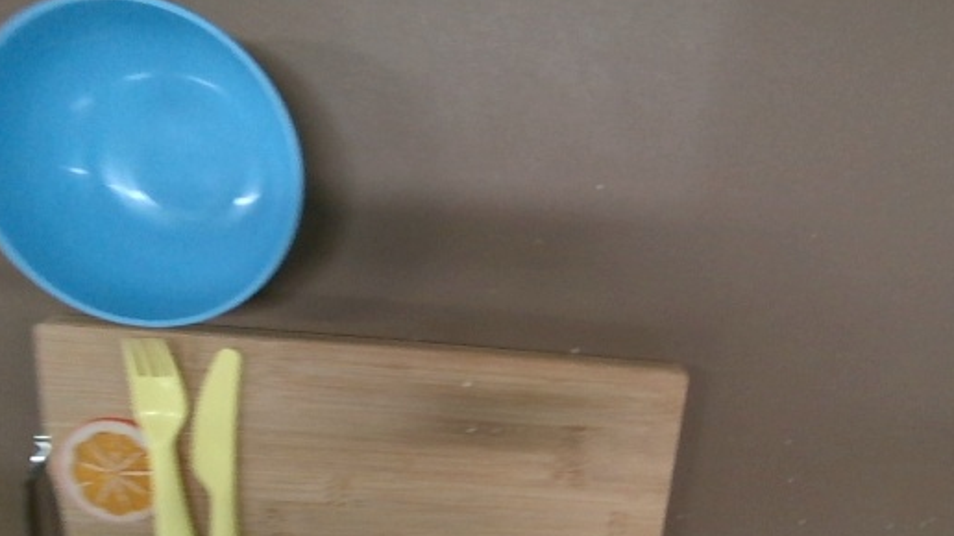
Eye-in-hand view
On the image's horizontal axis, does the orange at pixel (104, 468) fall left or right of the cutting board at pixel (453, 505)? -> left
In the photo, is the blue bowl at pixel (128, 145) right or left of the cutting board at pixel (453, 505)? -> left
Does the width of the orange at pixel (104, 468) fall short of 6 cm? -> yes
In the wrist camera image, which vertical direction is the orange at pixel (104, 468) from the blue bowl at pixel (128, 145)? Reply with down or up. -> down
